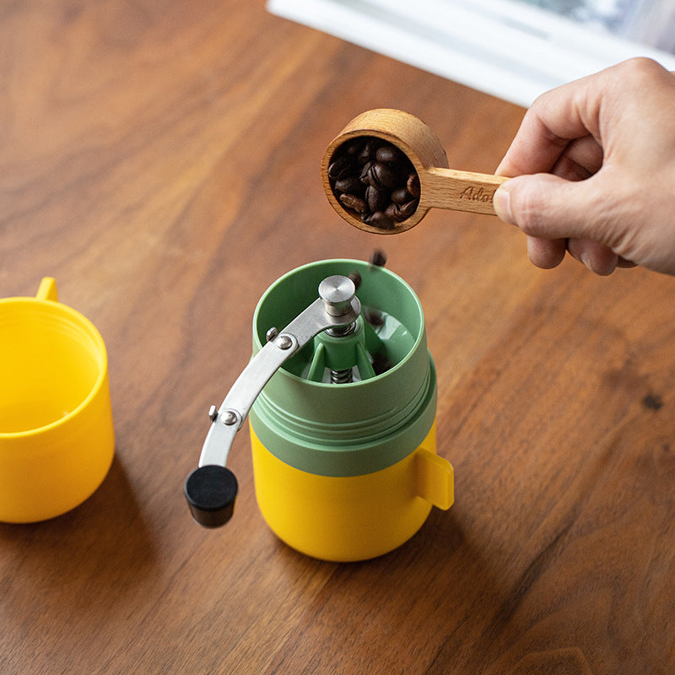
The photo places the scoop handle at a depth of 0.561 m.
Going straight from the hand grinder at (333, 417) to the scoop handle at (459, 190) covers 0.109 m.
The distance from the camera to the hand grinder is 0.546 m.
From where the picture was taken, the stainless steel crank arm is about 0.523 m away.
